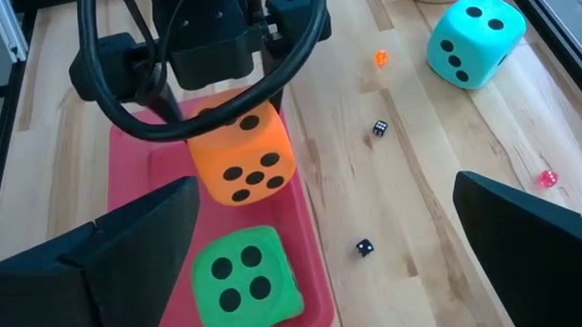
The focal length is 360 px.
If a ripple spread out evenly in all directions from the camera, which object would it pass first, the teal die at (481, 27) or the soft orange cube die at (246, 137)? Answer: the soft orange cube die
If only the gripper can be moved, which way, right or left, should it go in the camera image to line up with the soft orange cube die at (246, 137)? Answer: left
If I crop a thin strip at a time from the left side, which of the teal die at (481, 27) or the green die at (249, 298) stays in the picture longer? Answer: the teal die
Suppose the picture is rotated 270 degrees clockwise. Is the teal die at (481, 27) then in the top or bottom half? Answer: top
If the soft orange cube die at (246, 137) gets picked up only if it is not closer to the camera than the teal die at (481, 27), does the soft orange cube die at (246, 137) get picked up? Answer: no
